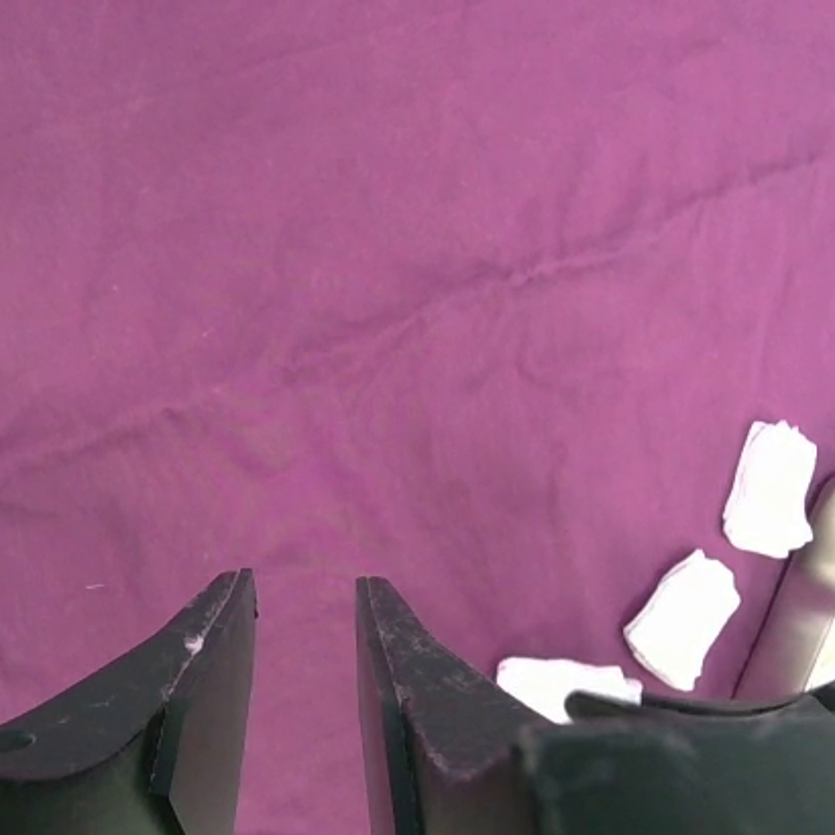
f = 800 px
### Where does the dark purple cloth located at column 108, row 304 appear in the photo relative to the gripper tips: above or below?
Above.

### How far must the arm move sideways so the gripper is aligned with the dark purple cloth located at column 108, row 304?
Left: 8.4 cm.

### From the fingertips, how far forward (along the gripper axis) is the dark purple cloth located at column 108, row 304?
18.1 cm.

